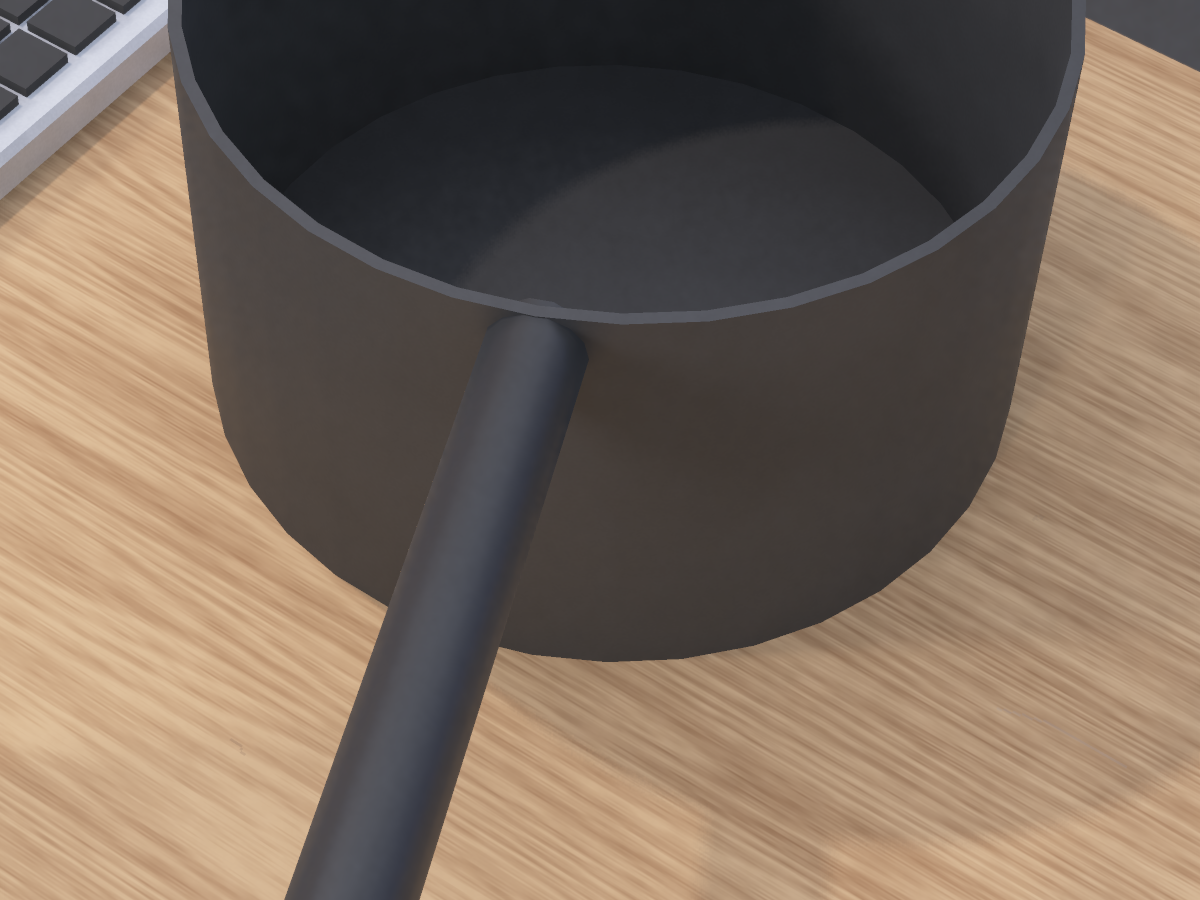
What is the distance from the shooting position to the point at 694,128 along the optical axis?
0.903 meters

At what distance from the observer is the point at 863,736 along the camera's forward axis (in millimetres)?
784

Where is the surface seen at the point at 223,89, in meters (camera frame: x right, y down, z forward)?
(-0.088, -0.084, 0.826)

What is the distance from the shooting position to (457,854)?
0.761 meters

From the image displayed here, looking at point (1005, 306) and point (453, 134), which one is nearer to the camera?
point (1005, 306)

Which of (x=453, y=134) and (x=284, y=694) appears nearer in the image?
(x=284, y=694)

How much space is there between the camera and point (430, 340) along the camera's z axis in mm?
724

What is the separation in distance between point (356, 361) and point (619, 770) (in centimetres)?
11.0

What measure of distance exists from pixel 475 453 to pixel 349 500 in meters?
0.115

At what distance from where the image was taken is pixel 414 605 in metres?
0.639

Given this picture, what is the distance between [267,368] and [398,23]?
142mm

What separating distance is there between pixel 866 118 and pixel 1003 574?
5.56 inches

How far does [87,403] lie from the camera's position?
84.2 centimetres

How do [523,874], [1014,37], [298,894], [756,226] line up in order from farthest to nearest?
1. [756,226]
2. [1014,37]
3. [523,874]
4. [298,894]

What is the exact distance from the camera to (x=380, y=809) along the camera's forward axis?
59.7cm

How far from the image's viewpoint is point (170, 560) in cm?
81.2

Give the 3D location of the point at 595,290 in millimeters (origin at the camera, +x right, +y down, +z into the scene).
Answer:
(-1, -39, 865)
